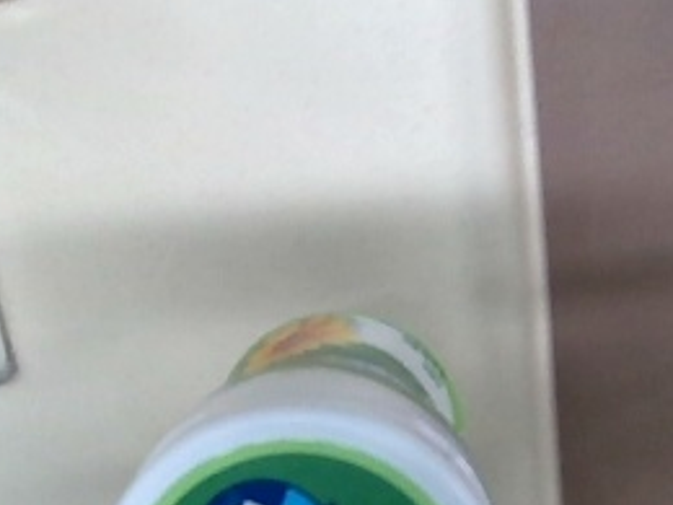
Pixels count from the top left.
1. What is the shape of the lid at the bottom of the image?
Round, with a curved rim.
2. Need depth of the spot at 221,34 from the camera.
0.261 m.
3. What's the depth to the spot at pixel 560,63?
0.255 m.
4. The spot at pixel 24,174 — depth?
0.274 m.
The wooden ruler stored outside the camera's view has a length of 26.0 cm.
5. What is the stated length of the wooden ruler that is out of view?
26.0 cm
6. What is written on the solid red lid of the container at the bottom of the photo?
The lid is not solid red; it is white with a green and blue design.
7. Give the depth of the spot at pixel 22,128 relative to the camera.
0.271 m.
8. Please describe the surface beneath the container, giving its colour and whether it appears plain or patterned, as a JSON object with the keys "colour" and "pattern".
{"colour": "cream", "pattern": "plain"}
